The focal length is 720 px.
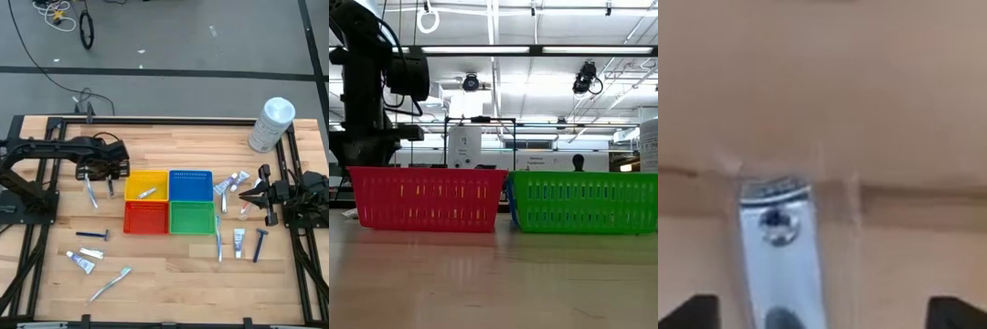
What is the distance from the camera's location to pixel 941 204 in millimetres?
152

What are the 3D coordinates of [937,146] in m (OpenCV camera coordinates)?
(0.023, -0.003, 0.150)

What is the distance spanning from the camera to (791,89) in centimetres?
14.2

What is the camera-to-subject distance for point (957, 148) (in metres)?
0.150

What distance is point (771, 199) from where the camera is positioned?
0.135m

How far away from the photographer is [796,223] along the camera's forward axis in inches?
5.35

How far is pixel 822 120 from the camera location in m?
0.144

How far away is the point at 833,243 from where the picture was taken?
0.492 ft

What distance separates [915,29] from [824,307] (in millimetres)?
60

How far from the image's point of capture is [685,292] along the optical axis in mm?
147

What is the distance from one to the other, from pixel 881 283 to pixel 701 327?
0.229 ft

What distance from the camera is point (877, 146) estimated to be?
0.148 m

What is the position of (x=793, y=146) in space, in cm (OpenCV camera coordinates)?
(-0.6, -0.3, 14.5)

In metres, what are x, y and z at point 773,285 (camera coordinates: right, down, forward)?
(-0.010, 0.024, 0.140)
